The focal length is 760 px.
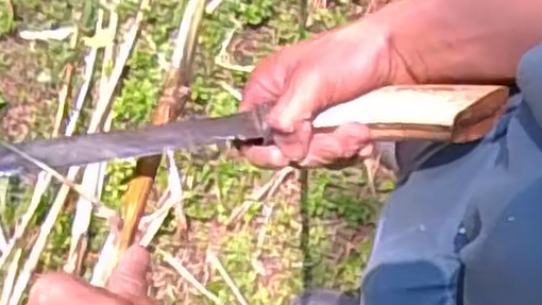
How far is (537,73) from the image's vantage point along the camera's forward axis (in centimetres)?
36.0

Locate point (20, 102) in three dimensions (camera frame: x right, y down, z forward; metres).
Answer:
(-0.516, -0.103, 1.552)

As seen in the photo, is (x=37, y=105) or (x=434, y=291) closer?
(x=434, y=291)

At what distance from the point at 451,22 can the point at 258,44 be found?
1.134 metres

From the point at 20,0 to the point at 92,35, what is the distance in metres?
0.234

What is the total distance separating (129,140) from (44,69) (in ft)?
3.849

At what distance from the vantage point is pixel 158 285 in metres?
1.478

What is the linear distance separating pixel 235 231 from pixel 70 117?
406 mm

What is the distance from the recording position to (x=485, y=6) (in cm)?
44.9

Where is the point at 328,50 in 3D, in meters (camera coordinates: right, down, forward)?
(0.034, -0.060, 0.447)

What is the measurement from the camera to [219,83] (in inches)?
59.90

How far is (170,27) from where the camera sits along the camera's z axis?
1579mm

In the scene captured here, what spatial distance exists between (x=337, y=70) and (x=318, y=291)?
1.049 meters

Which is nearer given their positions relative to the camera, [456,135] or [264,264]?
[456,135]

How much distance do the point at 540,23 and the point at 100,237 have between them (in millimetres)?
1189

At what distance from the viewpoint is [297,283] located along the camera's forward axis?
1457 millimetres

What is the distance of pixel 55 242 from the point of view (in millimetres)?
1483

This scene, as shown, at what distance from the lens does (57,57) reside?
5.122 ft

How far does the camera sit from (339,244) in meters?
1.454

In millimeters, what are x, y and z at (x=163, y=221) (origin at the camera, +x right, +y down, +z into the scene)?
(-211, 135, 1492)
